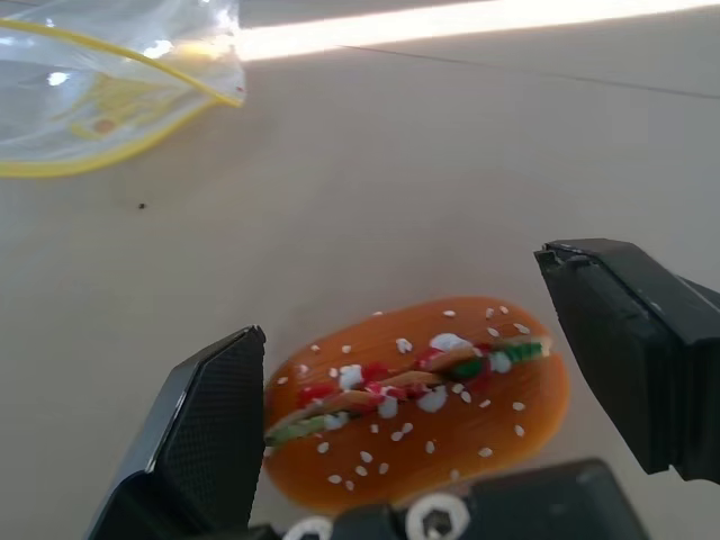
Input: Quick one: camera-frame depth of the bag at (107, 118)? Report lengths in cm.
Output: 19.9
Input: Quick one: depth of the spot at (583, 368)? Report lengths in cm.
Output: 8.5
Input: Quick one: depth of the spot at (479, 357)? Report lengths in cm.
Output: 10.2
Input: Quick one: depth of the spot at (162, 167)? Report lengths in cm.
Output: 18.7
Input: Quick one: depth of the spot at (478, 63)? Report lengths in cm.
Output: 23.9
